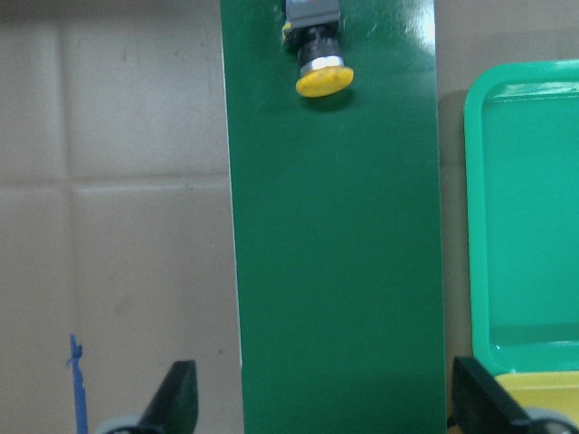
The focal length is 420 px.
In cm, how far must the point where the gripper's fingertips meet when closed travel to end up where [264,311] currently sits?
14.3

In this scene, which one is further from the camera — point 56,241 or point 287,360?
point 56,241

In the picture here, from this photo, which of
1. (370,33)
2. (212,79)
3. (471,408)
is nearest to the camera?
(471,408)

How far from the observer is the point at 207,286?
0.373m

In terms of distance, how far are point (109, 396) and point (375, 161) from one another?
1.036 feet

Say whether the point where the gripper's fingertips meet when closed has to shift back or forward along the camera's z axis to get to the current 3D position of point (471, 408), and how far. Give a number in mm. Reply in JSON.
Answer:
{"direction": "back", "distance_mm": 29}

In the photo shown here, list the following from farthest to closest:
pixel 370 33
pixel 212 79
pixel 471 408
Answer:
pixel 212 79 > pixel 370 33 > pixel 471 408

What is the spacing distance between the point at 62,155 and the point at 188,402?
1.015ft

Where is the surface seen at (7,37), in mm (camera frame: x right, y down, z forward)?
(-251, -154, 362)

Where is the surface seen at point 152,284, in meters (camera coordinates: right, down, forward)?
(-0.127, 0.063, 0.373)

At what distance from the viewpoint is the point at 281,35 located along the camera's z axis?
287 millimetres

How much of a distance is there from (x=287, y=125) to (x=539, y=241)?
0.248 metres

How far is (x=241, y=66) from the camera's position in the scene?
28.8 cm

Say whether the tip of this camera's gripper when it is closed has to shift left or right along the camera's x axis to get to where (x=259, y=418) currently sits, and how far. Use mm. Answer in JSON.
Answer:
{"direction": "left", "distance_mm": 37}

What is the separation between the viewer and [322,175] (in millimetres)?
294

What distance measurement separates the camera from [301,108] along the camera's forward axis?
0.954 feet

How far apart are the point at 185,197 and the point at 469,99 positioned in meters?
0.250

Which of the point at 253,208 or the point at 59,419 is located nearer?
the point at 253,208

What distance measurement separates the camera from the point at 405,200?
11.63 inches

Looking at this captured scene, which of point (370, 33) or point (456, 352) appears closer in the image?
point (370, 33)

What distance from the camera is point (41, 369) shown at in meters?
0.378

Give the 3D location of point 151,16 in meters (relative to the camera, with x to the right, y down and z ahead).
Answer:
(-0.123, -0.170, 0.359)

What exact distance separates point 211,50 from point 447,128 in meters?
0.215

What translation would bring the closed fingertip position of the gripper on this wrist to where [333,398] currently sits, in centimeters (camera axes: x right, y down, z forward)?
(1.7, 7.4, 14.4)

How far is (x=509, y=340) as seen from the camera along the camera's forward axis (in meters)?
0.373

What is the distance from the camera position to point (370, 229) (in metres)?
0.297

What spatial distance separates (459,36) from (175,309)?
0.344 meters
